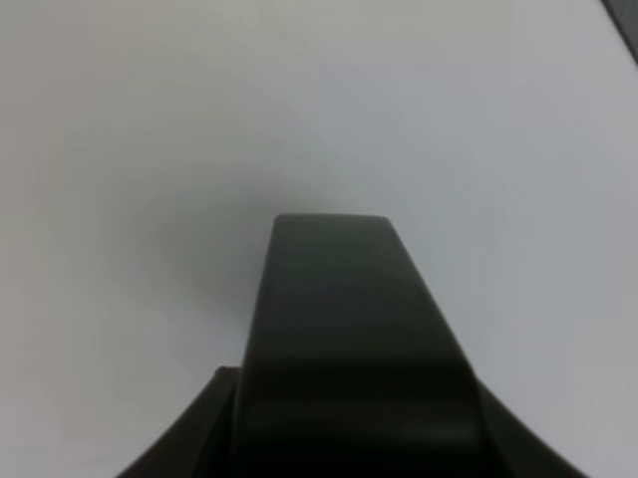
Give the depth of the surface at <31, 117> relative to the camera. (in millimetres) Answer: 192 millimetres
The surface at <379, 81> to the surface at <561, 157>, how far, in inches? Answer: 2.7 inches
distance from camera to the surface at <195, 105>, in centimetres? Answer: 19.5 centimetres
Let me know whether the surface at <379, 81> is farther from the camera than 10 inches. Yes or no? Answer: No
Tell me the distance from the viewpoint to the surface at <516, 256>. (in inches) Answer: 8.8 inches
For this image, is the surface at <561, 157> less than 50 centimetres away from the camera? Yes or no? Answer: Yes
